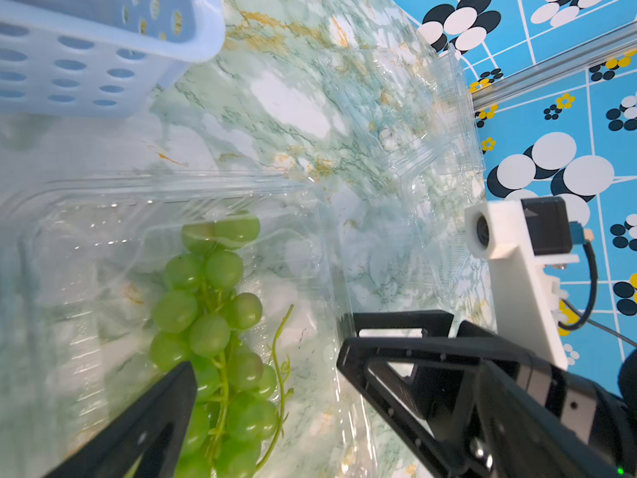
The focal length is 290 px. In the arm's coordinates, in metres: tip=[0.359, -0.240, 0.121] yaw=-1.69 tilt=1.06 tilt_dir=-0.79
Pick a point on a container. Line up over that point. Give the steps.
Container: at (83, 241)
Where the gripper would land: (218, 353)
Gap right in the image ≈ -0.058 m
Gap up in the image ≈ 0.048 m
Image right, in the arm's axes = (cos(yaw), sin(yaw)) = (cos(-1.69), sin(-1.69)) = (-0.119, -0.993)
Image up, in the arm's axes = (-sin(yaw), cos(yaw)) = (0.993, -0.119)
Move = gap right * image right + gap up * image up = -0.058 * (-0.119, -0.993) + 0.048 * (0.993, -0.119) = (0.055, 0.052) m
Target = tip + move = (0.359, -0.240) + (0.055, 0.052) = (0.414, -0.188) m
Distance to move = sqrt(0.055^2 + 0.052^2) = 0.076 m
Lined up already (within 0.02 m)? 0.076 >= 0.02, so no
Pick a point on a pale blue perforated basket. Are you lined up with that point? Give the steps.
Pale blue perforated basket: at (74, 49)
Where the gripper would land: (218, 353)
Gap right in the image ≈ -0.079 m
Gap up in the image ≈ 0.096 m
Image right, in the arm's axes = (cos(yaw), sin(yaw)) = (cos(-1.69), sin(-1.69)) = (-0.119, -0.993)
Image up, in the arm's axes = (-sin(yaw), cos(yaw)) = (0.993, -0.119)
Move = gap right * image right + gap up * image up = -0.079 * (-0.119, -0.993) + 0.096 * (0.993, -0.119) = (0.105, 0.067) m
Target = tip + move = (0.359, -0.240) + (0.105, 0.067) = (0.464, -0.173) m
Distance to move = sqrt(0.105^2 + 0.067^2) = 0.125 m
Lined up (within 0.02 m)? 0.125 >= 0.02, so no
